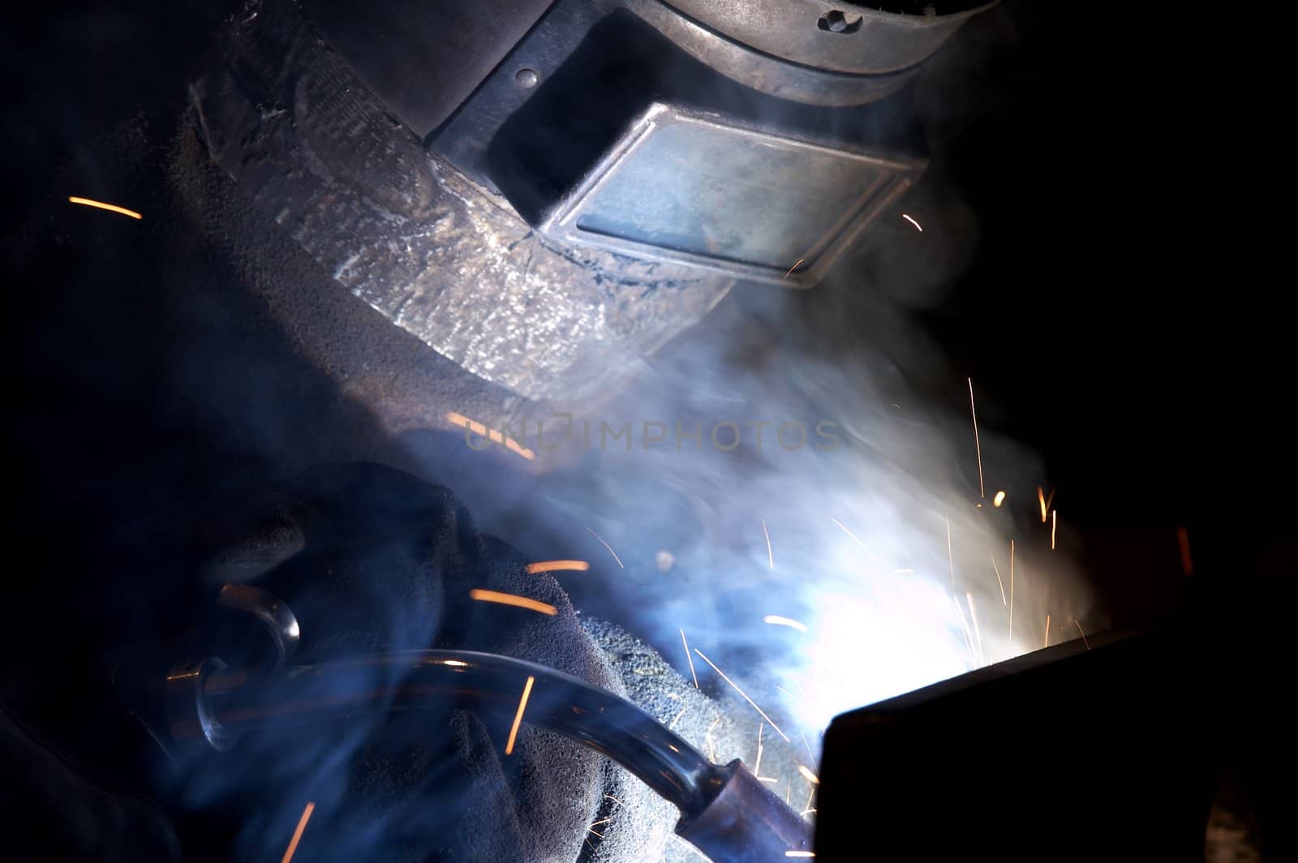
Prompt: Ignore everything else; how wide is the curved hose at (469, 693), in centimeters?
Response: Roughly 1.8 centimeters.

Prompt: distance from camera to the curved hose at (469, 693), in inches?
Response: Somewhere near 14.0 inches.

